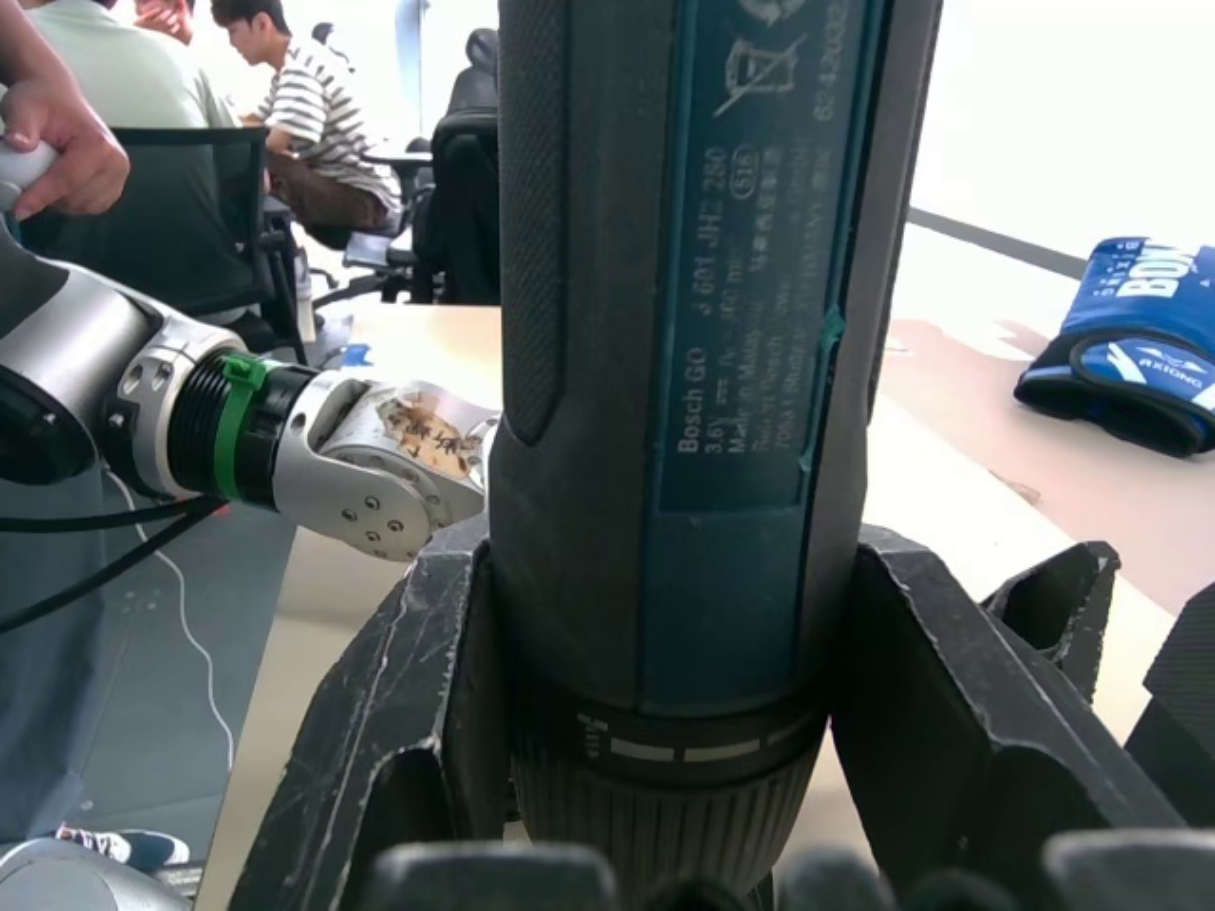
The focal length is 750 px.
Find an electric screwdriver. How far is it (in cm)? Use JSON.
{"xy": [707, 152], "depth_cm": 5.5}
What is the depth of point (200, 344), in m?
0.273
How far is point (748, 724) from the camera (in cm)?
7.2
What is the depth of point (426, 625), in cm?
6.6
